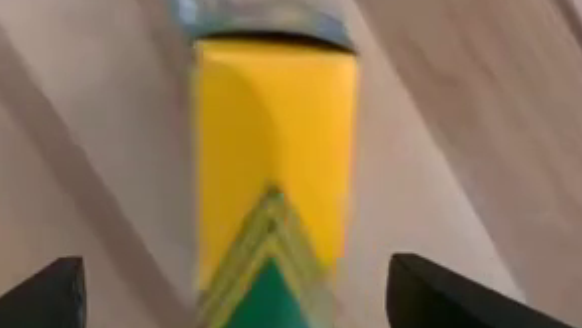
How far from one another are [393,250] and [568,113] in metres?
0.060

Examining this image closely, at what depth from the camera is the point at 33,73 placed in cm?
18.6

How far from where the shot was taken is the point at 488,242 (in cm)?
19.9

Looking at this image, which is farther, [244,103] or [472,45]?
[472,45]

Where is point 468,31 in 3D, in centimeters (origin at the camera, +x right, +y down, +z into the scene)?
(4.6, -3.5, 18.2)

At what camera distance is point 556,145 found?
19.1cm

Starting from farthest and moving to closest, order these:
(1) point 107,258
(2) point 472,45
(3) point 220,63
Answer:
(1) point 107,258, (2) point 472,45, (3) point 220,63

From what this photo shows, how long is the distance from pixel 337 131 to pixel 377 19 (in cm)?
8.0

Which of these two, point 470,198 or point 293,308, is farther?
point 470,198

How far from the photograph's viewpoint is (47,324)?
0.257 ft

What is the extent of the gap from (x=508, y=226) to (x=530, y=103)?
0.036 meters

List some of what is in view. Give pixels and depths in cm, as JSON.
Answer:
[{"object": "yellow-green block", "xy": [272, 190], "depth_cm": 11.0}]

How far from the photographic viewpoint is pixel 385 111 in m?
0.188

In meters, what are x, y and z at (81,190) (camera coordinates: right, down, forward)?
(-0.065, 0.008, 0.197)

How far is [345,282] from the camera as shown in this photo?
205 mm

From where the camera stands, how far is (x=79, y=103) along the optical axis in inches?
7.45

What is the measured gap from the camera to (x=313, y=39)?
10.8 centimetres
